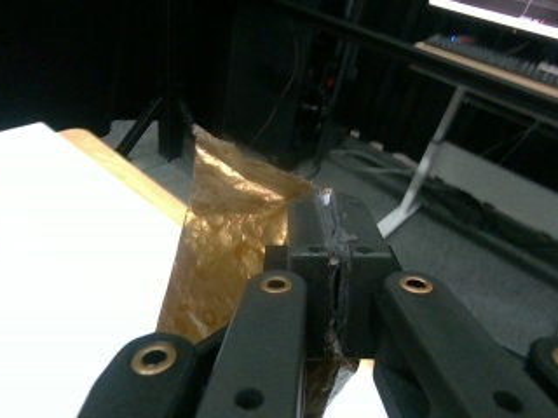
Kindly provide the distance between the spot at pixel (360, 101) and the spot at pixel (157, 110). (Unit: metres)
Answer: 1.13 metres
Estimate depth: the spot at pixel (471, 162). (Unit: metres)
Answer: 1.47 metres
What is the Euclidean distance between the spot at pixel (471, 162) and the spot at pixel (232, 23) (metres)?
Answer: 1.04 metres
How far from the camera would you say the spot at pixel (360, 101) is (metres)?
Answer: 2.15 metres
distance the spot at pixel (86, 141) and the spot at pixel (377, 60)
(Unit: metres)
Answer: 1.71 metres
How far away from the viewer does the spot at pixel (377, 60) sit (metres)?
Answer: 1.98 metres
